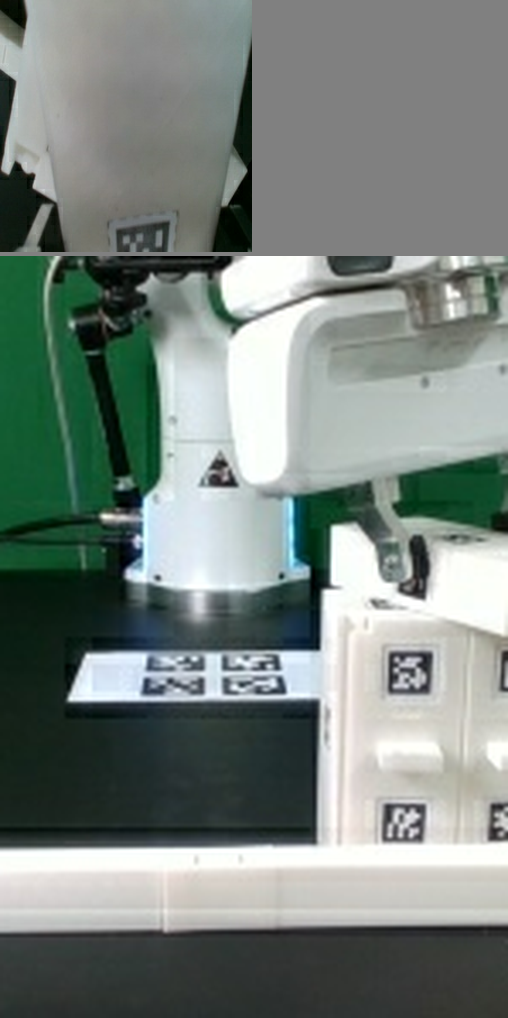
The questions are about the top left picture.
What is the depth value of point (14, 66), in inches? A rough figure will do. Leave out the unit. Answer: 7
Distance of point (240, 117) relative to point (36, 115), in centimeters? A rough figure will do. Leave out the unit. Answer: 27
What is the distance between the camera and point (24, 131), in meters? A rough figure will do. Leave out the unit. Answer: 0.09
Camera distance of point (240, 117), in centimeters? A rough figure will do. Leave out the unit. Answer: 26
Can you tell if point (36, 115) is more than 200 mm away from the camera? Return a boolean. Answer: false
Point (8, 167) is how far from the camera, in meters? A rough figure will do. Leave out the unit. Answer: 0.09
